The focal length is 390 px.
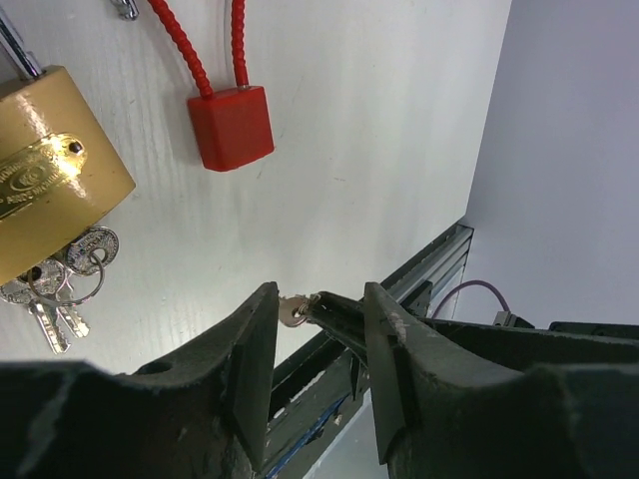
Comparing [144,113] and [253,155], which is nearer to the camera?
[144,113]

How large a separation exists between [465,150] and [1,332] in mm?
524

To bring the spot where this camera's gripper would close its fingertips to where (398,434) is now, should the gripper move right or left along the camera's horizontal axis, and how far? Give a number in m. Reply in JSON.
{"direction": "right", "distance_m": 0.017}

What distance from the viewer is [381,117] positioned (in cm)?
30.9

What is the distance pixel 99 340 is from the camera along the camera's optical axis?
16.3cm

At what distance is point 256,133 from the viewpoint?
17.6 cm

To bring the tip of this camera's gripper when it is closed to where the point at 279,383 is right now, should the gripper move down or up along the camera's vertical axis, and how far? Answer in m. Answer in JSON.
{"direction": "down", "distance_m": 0.095}

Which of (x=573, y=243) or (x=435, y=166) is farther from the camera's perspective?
(x=573, y=243)

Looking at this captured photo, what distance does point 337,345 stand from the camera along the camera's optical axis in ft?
1.190

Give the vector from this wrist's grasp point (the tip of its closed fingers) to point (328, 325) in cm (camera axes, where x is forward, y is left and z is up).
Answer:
(1.7, -0.4, -1.8)

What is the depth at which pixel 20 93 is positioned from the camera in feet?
0.344

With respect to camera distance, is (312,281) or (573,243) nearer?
(312,281)

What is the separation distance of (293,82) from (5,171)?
0.477 feet

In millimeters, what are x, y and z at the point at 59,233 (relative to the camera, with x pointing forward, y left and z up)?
(122, 85, 2)

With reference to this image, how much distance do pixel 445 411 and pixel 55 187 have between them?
0.126m

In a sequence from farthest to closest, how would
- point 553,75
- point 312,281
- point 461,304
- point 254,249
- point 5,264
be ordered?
point 461,304 > point 553,75 > point 312,281 > point 254,249 > point 5,264

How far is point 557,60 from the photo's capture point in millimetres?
548

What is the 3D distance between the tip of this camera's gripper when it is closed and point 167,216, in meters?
0.078

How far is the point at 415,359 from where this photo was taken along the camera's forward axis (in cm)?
7.6

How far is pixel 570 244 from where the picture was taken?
0.614m

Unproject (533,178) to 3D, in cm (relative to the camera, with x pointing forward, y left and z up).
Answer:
(61.4, -33.0, 9.6)

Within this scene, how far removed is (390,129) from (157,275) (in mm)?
229

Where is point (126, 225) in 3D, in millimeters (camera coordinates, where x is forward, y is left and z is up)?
(158, 81, 6)

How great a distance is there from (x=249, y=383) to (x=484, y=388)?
0.193ft

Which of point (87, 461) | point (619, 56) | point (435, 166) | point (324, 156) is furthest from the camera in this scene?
point (619, 56)

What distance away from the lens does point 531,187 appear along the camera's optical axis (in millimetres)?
620
